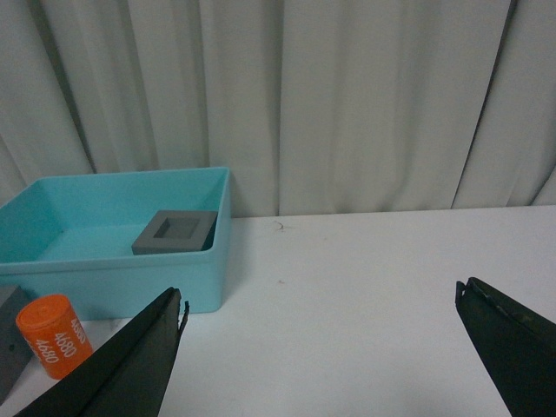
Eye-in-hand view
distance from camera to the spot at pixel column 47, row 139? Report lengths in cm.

53.4 cm

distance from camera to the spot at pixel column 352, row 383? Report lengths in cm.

35.2 cm

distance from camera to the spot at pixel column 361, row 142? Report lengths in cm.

55.7 cm

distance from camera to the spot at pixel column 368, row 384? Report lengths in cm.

35.0 cm

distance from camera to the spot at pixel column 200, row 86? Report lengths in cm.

50.9 cm

